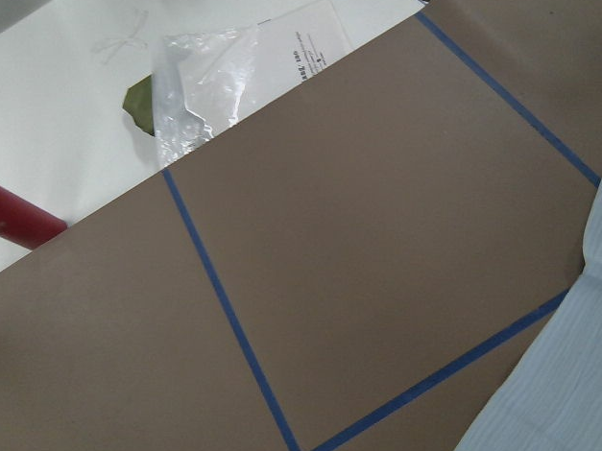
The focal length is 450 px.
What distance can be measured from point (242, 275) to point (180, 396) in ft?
0.466

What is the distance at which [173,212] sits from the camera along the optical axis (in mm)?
557

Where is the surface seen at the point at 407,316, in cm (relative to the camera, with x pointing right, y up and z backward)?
(10.6, -9.1, -44.5)

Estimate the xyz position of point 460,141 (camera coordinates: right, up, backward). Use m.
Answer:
(0.178, 0.094, -0.498)

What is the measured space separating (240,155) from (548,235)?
358 millimetres

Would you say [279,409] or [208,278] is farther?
[208,278]

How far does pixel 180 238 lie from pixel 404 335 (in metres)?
0.284

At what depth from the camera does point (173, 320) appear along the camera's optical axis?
50.4 centimetres

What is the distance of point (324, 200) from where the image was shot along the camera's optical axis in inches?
20.20

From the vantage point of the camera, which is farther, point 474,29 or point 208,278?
point 474,29

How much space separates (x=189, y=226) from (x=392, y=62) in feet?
1.063

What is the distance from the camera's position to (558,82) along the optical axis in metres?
0.495

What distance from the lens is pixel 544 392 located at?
1.275 ft

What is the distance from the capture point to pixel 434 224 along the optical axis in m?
0.472

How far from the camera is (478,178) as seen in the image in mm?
477

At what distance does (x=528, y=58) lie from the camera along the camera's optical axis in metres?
0.515

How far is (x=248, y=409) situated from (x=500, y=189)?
0.345m

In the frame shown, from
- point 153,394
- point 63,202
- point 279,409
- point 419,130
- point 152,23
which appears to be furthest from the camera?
point 152,23

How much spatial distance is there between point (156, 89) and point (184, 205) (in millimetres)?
311

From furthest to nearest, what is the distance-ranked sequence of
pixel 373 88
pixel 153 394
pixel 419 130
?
1. pixel 373 88
2. pixel 419 130
3. pixel 153 394

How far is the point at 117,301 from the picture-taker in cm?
53.0

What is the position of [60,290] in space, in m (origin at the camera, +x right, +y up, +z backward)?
(-0.298, -0.081, -0.555)

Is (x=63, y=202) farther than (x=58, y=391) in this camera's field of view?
Yes
